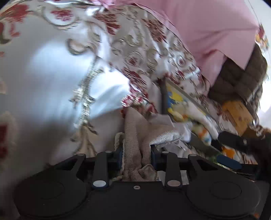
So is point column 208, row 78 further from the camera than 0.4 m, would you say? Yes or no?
Yes.

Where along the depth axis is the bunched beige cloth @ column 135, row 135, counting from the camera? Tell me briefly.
About 0.141 m.

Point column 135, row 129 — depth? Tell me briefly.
Roughly 0.148 m.

